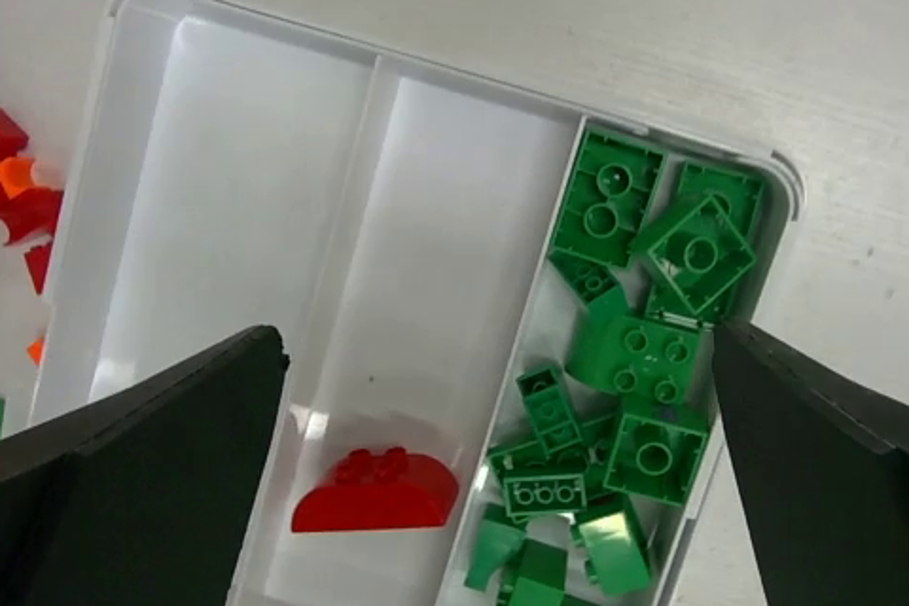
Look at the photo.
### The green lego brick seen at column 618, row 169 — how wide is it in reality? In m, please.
About 0.031m, judging by the image.

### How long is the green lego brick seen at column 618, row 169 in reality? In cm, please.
I'd say 4.8cm.

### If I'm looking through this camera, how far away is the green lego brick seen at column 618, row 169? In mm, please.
The depth is 287mm.

